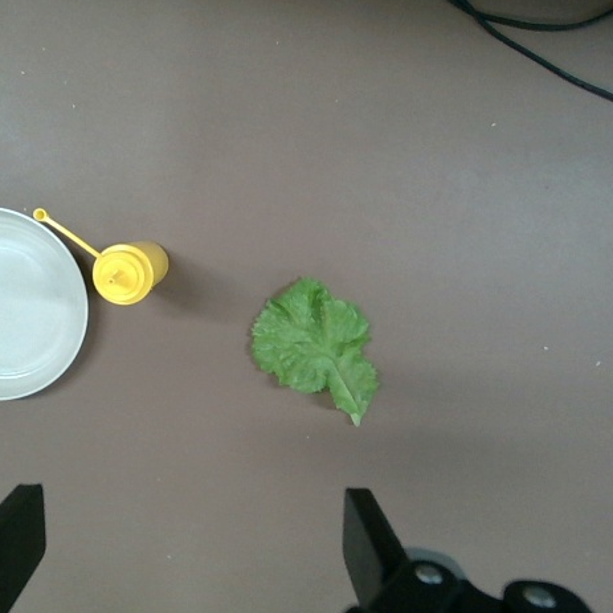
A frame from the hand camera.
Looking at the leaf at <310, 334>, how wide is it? 14.1 cm
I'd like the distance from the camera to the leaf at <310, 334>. 54.6 cm
